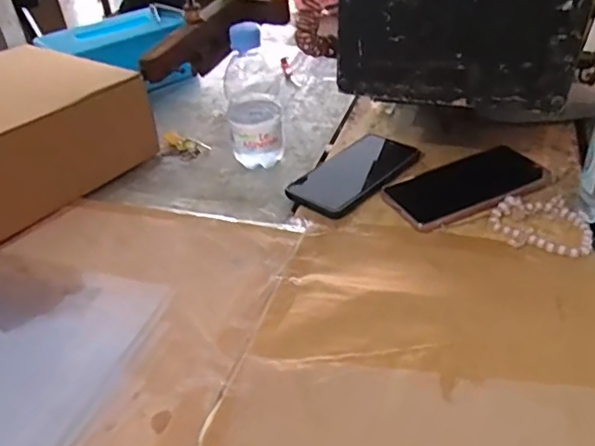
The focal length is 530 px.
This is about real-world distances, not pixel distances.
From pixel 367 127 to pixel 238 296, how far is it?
0.337 meters

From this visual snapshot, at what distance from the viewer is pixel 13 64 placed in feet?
2.211

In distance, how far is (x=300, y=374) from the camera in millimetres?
383

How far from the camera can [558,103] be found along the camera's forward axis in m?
0.448

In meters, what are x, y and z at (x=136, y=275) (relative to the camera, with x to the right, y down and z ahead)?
(-0.152, 0.050, 0.496)

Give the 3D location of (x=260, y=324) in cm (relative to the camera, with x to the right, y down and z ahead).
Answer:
(-3.0, 8.2, 42.3)

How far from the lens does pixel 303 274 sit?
1.530 feet

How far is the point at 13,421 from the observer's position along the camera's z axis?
2.122ft

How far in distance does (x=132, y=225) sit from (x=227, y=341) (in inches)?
7.66

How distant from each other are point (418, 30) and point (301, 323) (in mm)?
266

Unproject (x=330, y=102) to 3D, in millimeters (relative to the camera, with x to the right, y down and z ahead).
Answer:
(48, -174, 760)

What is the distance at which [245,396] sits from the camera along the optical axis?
0.371 metres

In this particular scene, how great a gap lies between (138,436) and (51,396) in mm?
400

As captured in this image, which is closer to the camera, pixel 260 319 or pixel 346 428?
pixel 346 428

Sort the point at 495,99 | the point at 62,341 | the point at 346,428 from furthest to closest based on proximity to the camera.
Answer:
1. the point at 62,341
2. the point at 495,99
3. the point at 346,428

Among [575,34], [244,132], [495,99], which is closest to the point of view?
[575,34]

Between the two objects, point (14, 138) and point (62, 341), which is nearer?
point (14, 138)

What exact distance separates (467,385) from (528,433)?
0.152ft

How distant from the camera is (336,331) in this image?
41.0 centimetres

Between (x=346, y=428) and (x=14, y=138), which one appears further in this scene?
(x=14, y=138)

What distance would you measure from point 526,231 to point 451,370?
0.605ft

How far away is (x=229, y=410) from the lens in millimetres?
364

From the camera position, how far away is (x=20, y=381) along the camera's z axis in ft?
2.144
